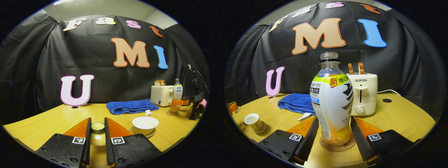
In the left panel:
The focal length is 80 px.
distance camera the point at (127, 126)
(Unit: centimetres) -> Roughly 25.0 cm.
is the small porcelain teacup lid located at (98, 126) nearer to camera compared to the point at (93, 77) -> Yes
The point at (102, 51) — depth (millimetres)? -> The point at (102, 51) sits about 574 mm away.
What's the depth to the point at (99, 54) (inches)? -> Close to 22.6 in.
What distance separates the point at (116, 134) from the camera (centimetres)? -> The depth is 7.4 cm.
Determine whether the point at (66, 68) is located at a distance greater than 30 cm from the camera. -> Yes
